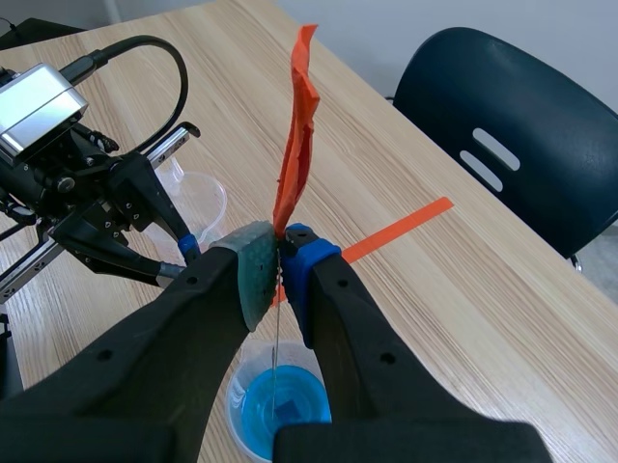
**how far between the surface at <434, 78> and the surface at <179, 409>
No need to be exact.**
It's about 740 mm.

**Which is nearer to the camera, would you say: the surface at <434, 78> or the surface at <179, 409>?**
It looks like the surface at <179, 409> is nearer.

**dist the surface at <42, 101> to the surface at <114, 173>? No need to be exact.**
roughly 55 mm

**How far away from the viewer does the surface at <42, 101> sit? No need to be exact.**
Maybe 203 mm.

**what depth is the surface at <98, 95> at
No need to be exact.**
Maybe 623 mm.

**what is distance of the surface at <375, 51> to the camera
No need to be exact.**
1024 mm, roughly.

